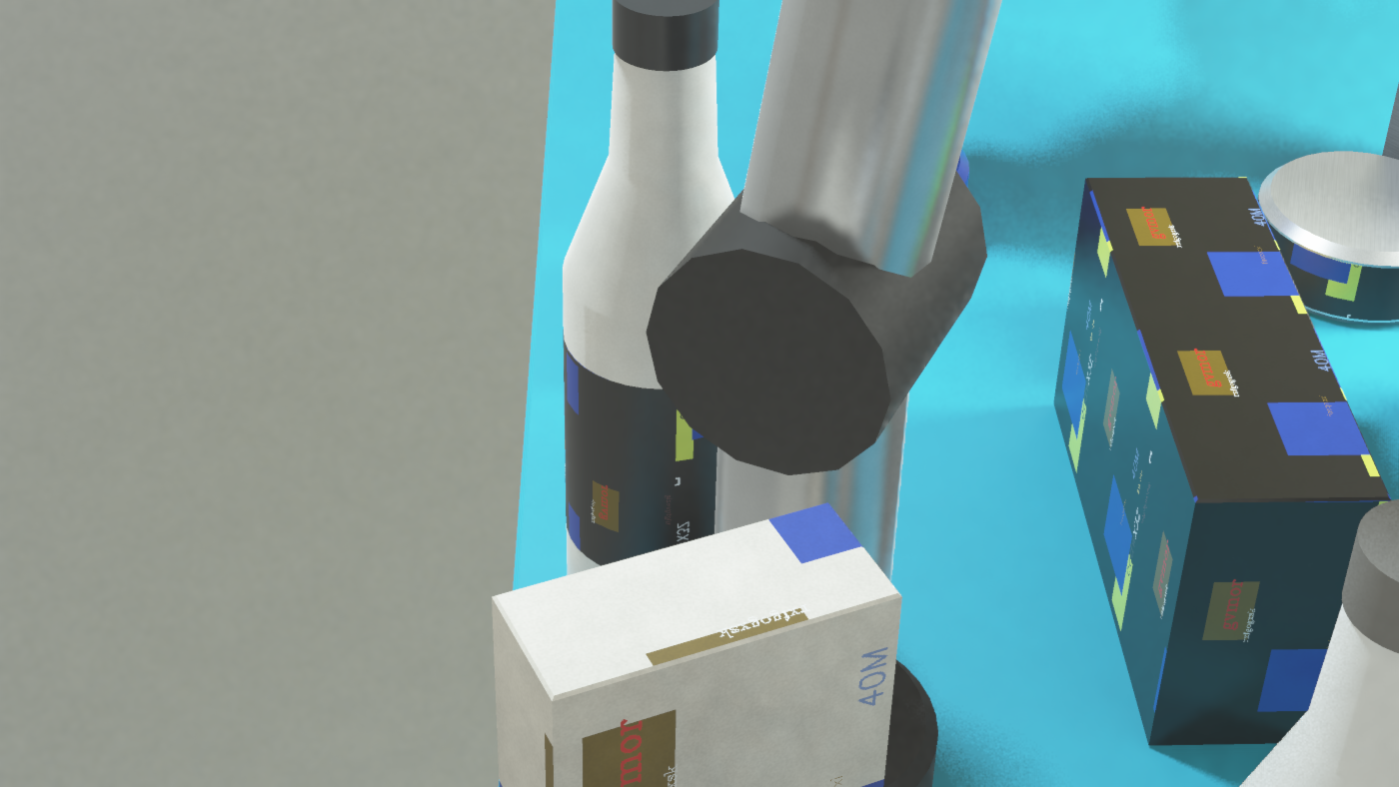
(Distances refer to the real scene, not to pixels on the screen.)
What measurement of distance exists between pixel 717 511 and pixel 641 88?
121mm

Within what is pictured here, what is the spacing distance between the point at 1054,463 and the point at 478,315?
1694 millimetres

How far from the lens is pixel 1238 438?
70.6cm

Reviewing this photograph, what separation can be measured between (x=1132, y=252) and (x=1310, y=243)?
0.17 metres

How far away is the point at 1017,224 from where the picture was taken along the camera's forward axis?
0.99 metres

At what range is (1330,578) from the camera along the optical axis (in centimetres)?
70.3

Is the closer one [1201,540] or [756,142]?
[756,142]

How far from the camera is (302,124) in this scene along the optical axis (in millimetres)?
2825

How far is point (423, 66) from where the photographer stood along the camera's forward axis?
2.95 metres

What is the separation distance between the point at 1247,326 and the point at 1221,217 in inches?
2.60

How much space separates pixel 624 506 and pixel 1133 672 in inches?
6.99

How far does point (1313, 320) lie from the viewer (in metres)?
0.94

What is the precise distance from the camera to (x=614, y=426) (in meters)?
0.71

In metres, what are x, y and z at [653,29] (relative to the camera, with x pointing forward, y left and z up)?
(0.643, 0.013, 0.100)

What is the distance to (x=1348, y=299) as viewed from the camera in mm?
926

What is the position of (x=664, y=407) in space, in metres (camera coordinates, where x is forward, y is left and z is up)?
(0.701, 0.011, -0.004)

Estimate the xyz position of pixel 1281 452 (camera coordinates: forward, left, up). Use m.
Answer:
(0.701, -0.175, -0.018)

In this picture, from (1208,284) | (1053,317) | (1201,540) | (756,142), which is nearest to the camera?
(756,142)

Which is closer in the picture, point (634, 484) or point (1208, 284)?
point (634, 484)

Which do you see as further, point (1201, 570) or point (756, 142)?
point (1201, 570)

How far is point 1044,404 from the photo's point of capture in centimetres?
88.8

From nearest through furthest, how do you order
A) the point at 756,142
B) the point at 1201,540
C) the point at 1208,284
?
the point at 756,142
the point at 1201,540
the point at 1208,284

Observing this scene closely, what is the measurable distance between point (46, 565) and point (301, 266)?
0.54m
